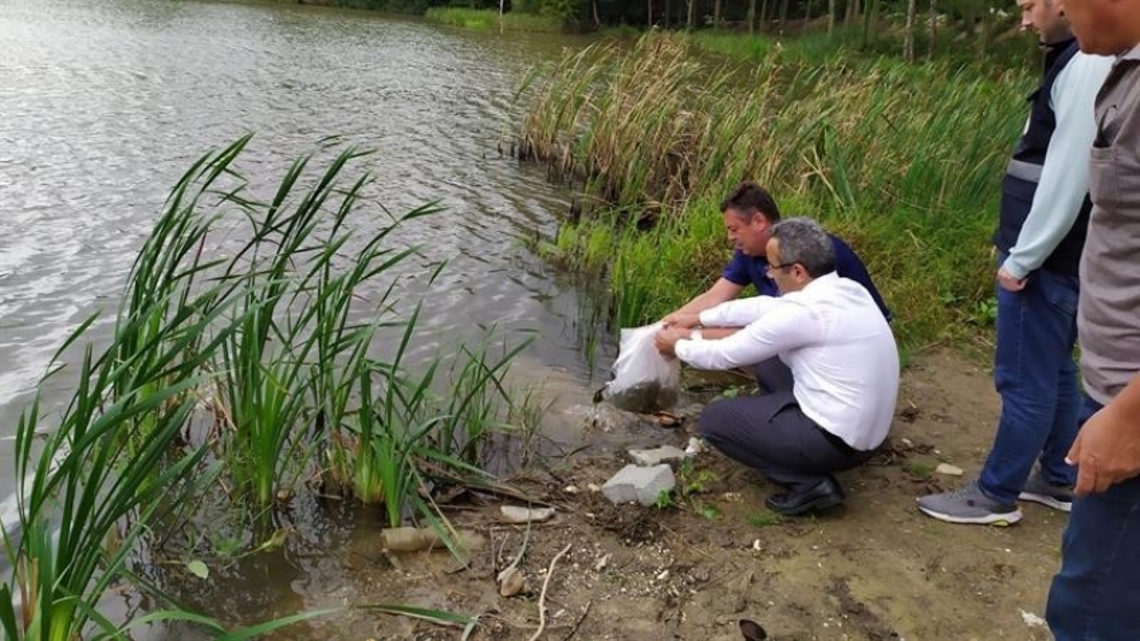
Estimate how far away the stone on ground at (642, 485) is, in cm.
344.1
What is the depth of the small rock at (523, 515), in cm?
334.2
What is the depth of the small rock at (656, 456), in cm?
381.4
